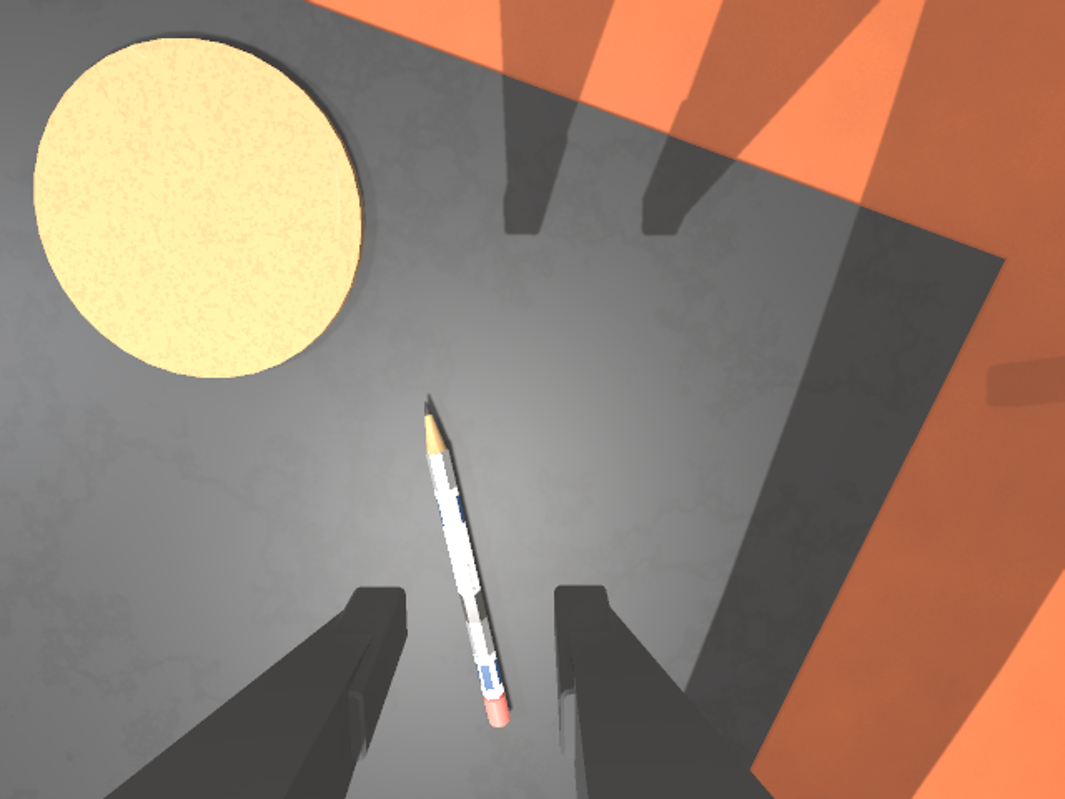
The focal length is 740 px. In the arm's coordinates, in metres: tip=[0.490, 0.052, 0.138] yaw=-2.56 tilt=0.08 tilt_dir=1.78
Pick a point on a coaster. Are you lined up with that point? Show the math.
Coaster: pixel (198, 207)
Spot straight below the gripper: (515, 423)
Gap right in the picture ≈ -0.094 m
Gap up in the picture ≈ 0.070 m
Picture right, in the arm's axes = (cos(yaw), sin(yaw)) = (cos(-2.56), sin(-2.56)) = (-0.836, -0.549)
Picture up, in the arm's axes = (-sin(yaw), cos(yaw)) = (0.549, -0.836)
Move = gap right × picture right + gap up × picture up = -0.094 × (-0.836, -0.549) + 0.070 × (0.549, -0.836) = (0.117, -0.007) m
New position = tip + move = (0.490, 0.052) + (0.117, -0.007) = (0.607, 0.045) m
Length of the move = √(0.117² + (-0.007)²) = 0.117 m
Lined up (within 0.02 m)? 0.117 ≥ 0.02, so no
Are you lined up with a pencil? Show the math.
Pencil: pixel (465, 573)
Spot straight below the gripper: (515, 423)
Gap right in the picture ≈ -0.018 m
Gap up in the picture ≈ -0.049 m
Picture right, in the arm's axes = (cos(yaw), sin(yaw)) = (cos(-2.56), sin(-2.56)) = (-0.836, -0.549)
Picture up, in the arm's axes = (-sin(yaw), cos(yaw)) = (0.549, -0.836)
Move = gap right × picture right + gap up × picture up = -0.018 × (-0.836, -0.549) + (-0.049) × (0.549, -0.836) = (-0.012, 0.051) m
New position = tip + move = (0.490, 0.052) + (-0.012, 0.051) = (0.478, 0.103) m
Length of the move = √((-0.012)² + 0.051²) = 0.052 m
Lined up (within 0.02 m)? 0.052 ≥ 0.02, so no
